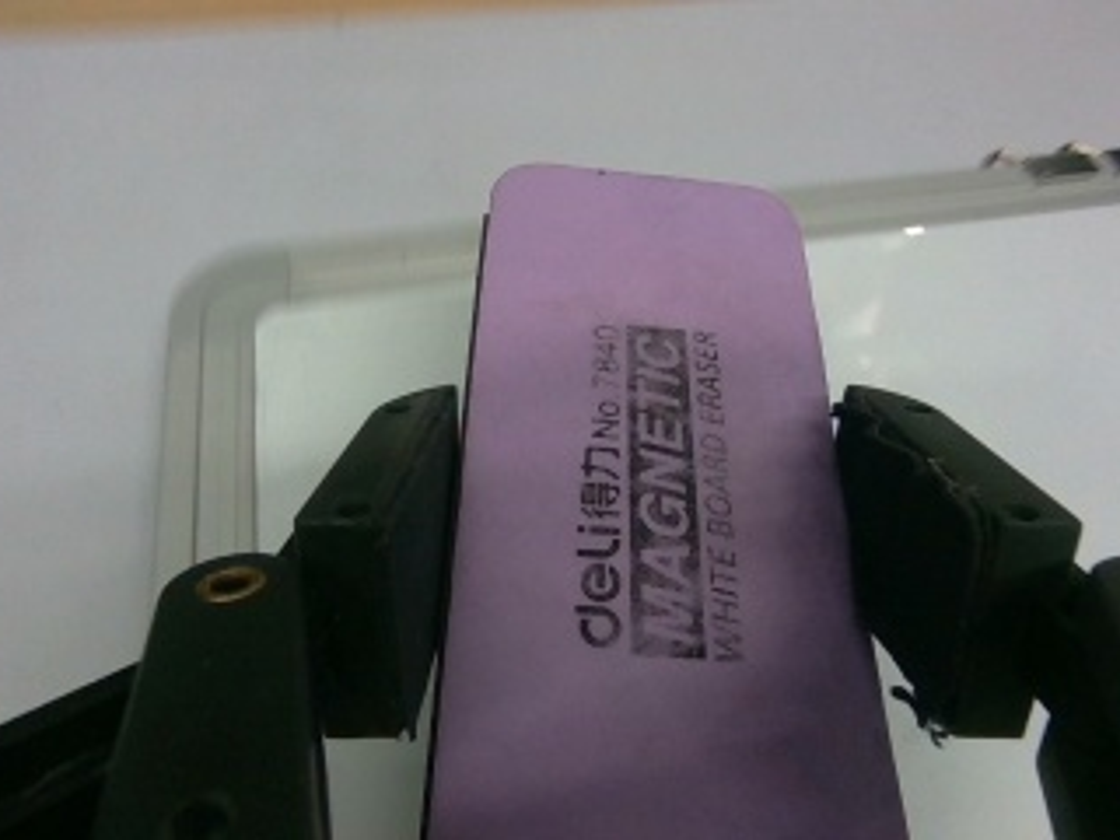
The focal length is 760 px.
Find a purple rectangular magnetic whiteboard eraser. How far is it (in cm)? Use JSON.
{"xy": [663, 691], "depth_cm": 7.7}
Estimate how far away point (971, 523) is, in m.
0.069
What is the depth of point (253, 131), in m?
0.215
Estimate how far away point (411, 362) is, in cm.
16.4
